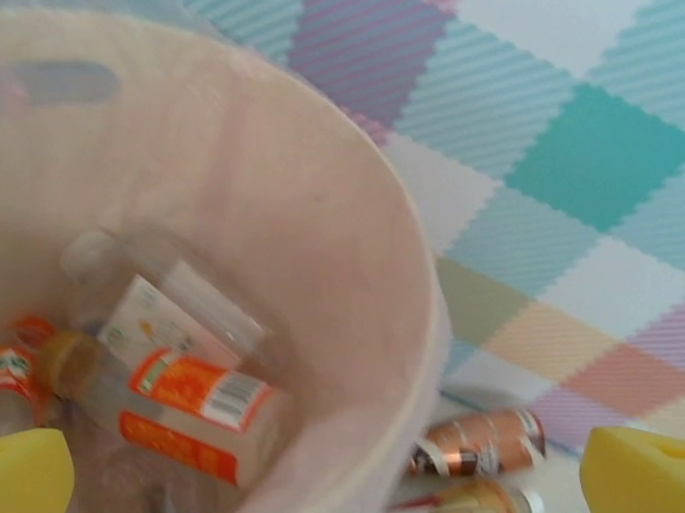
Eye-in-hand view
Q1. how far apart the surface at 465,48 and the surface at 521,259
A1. About 17.8cm.

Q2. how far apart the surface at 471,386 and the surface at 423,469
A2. About 12.4cm.

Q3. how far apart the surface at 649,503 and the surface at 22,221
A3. About 34.8cm.

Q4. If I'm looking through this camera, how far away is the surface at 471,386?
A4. Maybe 54.9cm.

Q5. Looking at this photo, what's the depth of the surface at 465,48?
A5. Its depth is about 31.5cm.

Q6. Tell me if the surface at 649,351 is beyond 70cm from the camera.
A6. No

